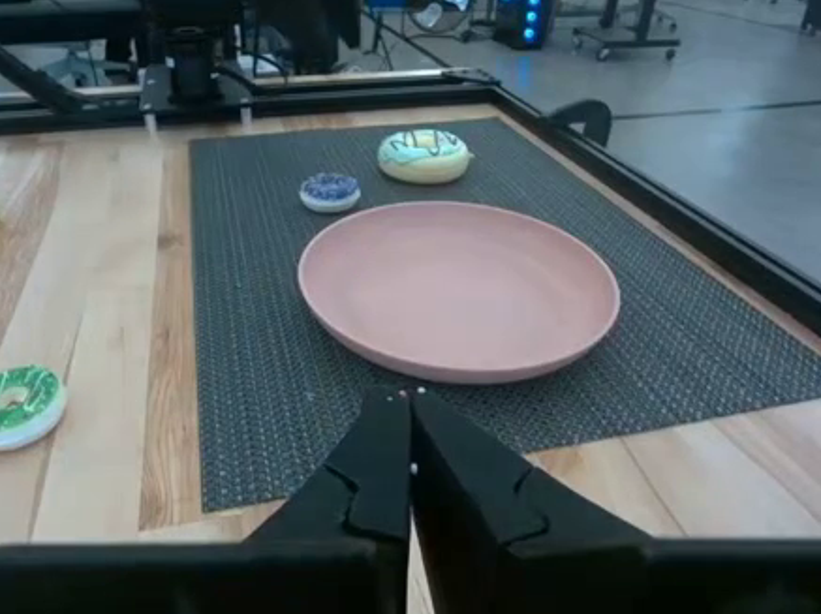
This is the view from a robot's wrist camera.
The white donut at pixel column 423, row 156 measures 0.086 metres across.
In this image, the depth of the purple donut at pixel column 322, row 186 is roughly 0.514 metres.
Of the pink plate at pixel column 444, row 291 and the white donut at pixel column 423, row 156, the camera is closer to the pink plate.
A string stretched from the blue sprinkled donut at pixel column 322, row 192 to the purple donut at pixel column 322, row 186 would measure 0.008 metres.
